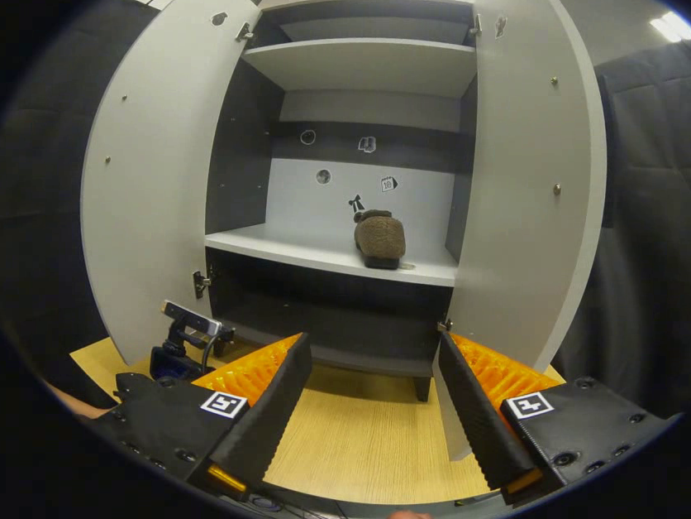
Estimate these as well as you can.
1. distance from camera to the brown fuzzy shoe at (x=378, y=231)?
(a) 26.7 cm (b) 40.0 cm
b
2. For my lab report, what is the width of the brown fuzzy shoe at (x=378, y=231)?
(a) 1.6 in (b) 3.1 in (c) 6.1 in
b
